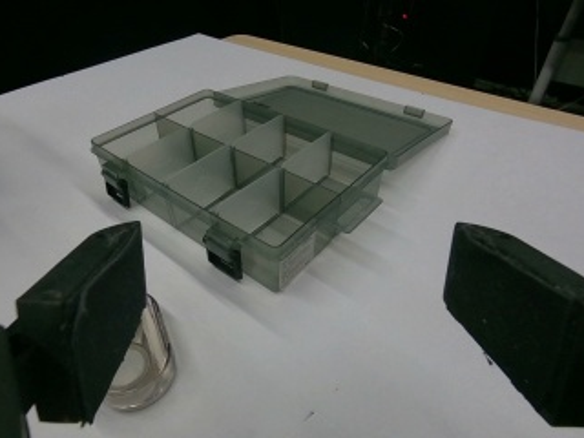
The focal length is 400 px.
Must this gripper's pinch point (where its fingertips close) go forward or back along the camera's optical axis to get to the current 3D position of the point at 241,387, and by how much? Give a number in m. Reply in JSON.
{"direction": "forward", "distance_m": 0.085}

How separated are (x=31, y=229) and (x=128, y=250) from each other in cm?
26.1

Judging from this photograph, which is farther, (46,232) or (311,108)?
(311,108)

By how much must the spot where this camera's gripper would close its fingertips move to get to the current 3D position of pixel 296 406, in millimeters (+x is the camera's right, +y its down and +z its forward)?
(2, 84, 79)

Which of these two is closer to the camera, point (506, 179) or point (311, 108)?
point (506, 179)

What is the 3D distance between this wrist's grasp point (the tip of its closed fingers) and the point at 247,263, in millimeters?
134

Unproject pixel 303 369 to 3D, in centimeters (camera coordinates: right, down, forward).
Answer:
(0.6, 7.8, 20.6)

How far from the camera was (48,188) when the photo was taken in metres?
0.32

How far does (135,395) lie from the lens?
0.594 feet

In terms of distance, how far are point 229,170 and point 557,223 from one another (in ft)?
0.79

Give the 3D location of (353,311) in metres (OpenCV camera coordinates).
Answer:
(0.035, 0.054, 0.235)

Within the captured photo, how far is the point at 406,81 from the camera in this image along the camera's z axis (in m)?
0.51

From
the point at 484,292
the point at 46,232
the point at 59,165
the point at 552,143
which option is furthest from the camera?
the point at 552,143

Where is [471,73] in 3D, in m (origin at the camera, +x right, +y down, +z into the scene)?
(0.666, -0.541, 1.527)

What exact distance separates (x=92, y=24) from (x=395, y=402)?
1.03 metres

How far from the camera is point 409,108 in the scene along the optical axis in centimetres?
41.6

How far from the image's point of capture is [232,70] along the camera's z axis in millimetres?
525

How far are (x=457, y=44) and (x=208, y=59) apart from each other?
1.23 metres

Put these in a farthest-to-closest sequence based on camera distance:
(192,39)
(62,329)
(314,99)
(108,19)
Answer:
(108,19)
(192,39)
(314,99)
(62,329)

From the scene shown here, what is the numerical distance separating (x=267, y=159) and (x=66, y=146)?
0.20 meters

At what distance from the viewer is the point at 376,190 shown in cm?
30.1

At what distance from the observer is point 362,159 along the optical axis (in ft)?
1.01

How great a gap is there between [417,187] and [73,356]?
30.4 cm

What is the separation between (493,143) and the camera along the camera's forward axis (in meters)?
0.38

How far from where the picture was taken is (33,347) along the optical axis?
0.199ft

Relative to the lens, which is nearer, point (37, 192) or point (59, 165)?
point (37, 192)

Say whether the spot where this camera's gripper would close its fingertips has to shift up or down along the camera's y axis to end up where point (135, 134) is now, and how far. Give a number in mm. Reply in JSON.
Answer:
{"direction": "up", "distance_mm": 80}
